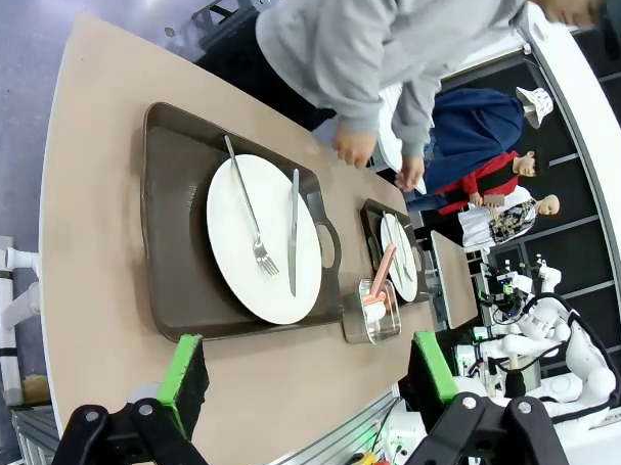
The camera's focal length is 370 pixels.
depth reading for the point at x=595, y=290: 3.9 m
depth reading for the point at x=461, y=124: 1.8 m
depth reading for the point at x=553, y=262: 4.2 m
depth reading for the point at x=153, y=24: 1.7 m
depth reading for the point at x=230, y=299: 0.5 m
depth reading for the point at x=349, y=5: 0.6 m
